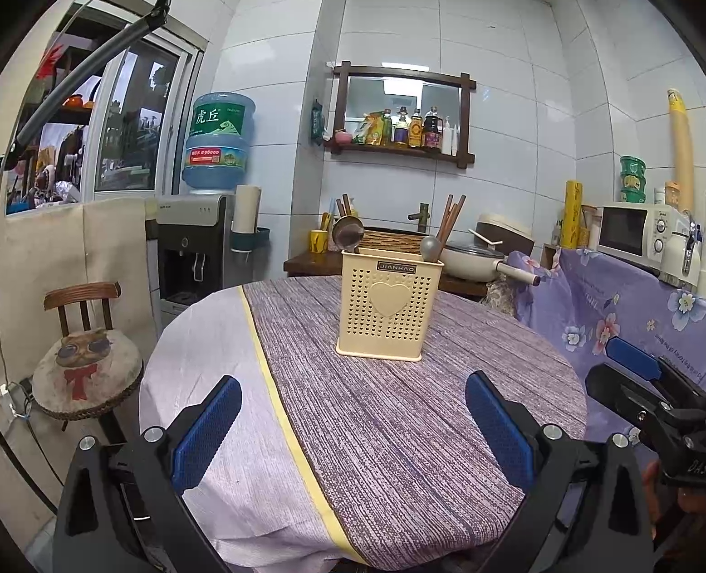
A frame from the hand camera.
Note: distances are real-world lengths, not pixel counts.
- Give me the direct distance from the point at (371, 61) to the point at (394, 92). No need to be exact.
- Approximately 25 cm.
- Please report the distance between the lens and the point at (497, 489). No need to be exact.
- Approximately 18 cm.
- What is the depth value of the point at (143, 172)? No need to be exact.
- Approximately 80 cm.
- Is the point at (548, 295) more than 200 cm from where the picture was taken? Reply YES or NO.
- NO.
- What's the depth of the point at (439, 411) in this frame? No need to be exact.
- Approximately 29 cm.
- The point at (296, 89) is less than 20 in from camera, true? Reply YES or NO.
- NO.
